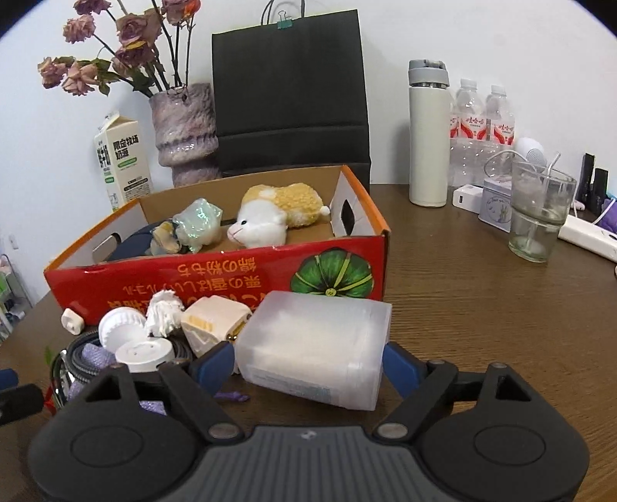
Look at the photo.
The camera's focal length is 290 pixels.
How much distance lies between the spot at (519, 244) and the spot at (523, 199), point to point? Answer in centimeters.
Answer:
Around 5 centimeters
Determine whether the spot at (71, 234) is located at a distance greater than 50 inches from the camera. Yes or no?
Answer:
No
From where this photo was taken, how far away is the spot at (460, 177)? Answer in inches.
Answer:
Around 19 inches
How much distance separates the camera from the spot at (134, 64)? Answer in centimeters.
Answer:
Around 30 centimeters
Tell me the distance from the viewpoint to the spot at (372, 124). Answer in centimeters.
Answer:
Around 48 centimeters
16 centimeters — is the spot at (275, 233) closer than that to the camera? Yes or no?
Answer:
No
